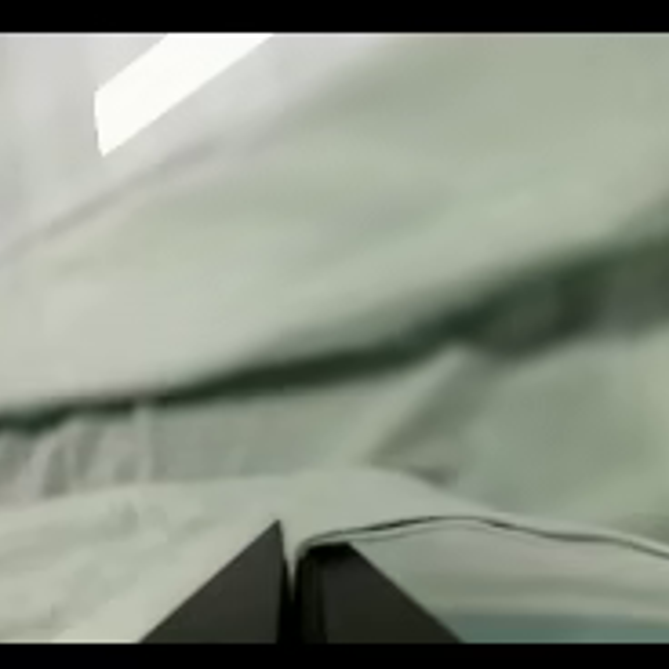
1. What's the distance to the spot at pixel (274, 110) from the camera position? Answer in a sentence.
The spot at pixel (274, 110) has a depth from the camera of 345 millimeters.
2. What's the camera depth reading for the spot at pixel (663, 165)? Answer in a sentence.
The distance from the camera to the spot at pixel (663, 165) comes out to 248 millimeters.
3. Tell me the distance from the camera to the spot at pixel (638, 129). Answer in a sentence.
The range from the camera to the spot at pixel (638, 129) is 254 millimeters.
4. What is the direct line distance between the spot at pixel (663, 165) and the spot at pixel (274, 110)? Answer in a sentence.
The distance from the spot at pixel (663, 165) to the spot at pixel (274, 110) is 159 millimeters.
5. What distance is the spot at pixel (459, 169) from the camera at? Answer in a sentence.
The camera is separated from the spot at pixel (459, 169) by 292 millimeters.
